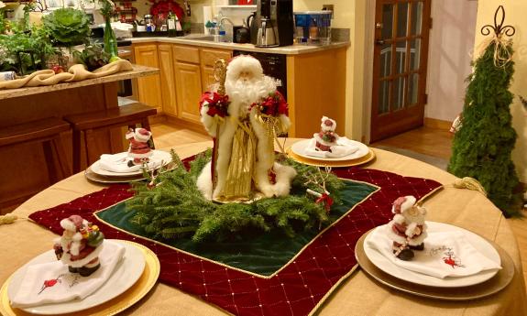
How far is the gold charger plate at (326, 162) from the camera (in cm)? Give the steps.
Edges: (289, 156), (375, 158)
True size ≈ 29.7 cm
Size in the image = √((375 - 289)² + (158 - 156)²) = 86 px
Focal length ≈ 480 px
Depth = focal length · true size / size in the image = 480 · 29.7 / 86 = 165.8 cm
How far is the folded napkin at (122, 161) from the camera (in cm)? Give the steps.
Edges: (98, 160), (162, 157)
True size ≈ 22.1 cm
Size in the image = √((162 - 98)² + (160 - 157)²) = 64 px
Depth = focal length · true size / size in the image = 480 · 22.1 / 64 = 165.8 cm
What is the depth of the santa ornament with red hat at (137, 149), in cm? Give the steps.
Edges: (139, 127), (139, 165)
True size ≈ 12.9 cm
Size in the image = 165 - 127 = 38 px
Depth = focal length · true size / size in the image = 480 · 12.9 / 38 = 162.9 cm
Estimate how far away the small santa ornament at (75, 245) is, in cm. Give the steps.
Edges: (79, 215), (79, 274)
True size ≈ 12.3 cm
Size in the image = 274 - 215 = 59 px
Depth = focal length · true size / size in the image = 480 · 12.3 / 59 = 100.1 cm
